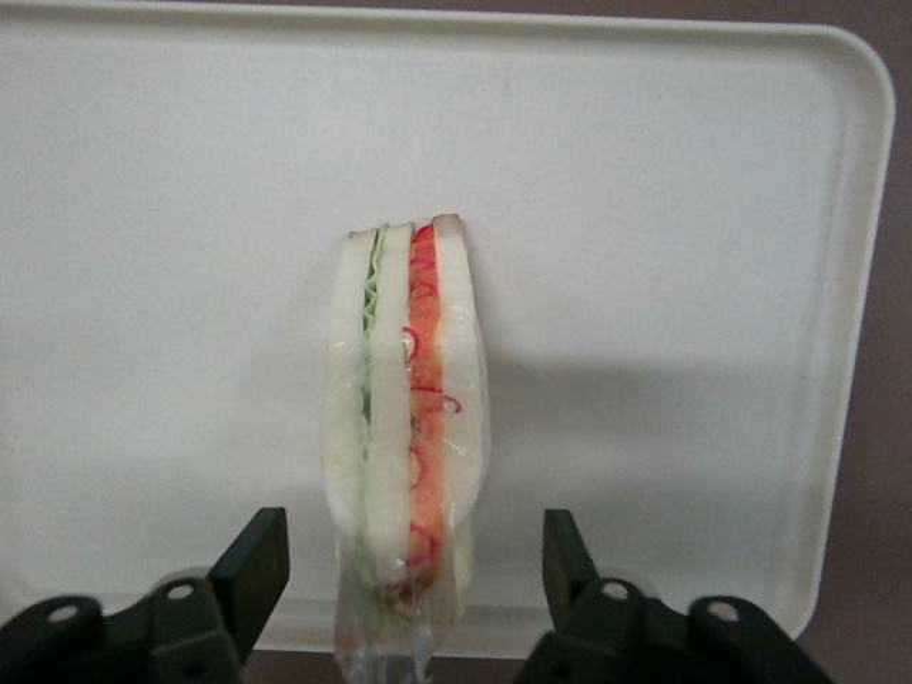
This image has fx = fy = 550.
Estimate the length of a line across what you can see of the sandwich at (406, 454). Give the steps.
True size ≈ 15.2 cm
Endpoints: (406, 224), (406, 653)
Size in the image = 653 − 224 = 429 px
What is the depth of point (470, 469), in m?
0.16
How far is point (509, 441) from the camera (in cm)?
24.1
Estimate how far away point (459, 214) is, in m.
0.23
